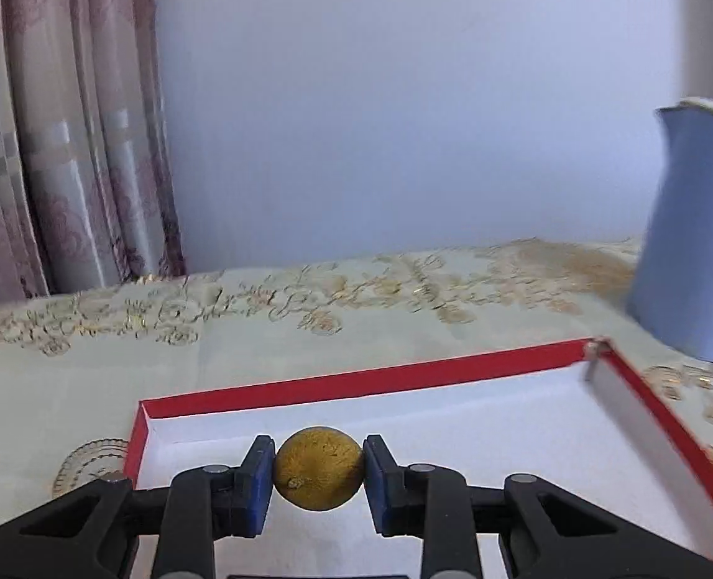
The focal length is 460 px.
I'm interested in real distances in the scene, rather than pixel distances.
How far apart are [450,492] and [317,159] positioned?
1.044 m

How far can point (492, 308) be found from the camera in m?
0.423

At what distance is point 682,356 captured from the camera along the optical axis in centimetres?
35.6

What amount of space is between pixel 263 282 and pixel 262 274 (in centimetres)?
2.2

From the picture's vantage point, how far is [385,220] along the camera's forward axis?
1114 millimetres

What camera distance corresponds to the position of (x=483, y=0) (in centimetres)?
82.4

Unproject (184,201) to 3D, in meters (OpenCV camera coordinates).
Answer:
(-0.443, -0.237, 1.147)

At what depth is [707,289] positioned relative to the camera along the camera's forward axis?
0.337 metres

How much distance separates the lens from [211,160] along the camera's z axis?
1.095 m

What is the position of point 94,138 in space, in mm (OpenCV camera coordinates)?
(-473, -290, 728)

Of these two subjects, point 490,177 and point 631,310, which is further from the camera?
point 490,177

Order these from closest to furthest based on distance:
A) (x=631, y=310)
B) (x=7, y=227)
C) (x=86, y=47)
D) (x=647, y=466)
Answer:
(x=647, y=466) → (x=631, y=310) → (x=7, y=227) → (x=86, y=47)

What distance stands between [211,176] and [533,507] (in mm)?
1156

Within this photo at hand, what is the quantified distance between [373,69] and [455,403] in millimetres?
870

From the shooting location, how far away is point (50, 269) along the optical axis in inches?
27.05

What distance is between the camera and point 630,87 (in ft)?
2.607

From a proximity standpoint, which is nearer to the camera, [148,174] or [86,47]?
[86,47]

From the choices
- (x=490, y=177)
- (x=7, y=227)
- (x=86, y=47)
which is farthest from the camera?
(x=490, y=177)

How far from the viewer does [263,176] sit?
110.0 centimetres

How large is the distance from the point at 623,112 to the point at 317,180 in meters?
0.742

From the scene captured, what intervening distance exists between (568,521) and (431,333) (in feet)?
0.988

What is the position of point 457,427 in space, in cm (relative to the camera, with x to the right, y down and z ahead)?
(6.4, 8.5, 27.7)

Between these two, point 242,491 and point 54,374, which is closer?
point 242,491
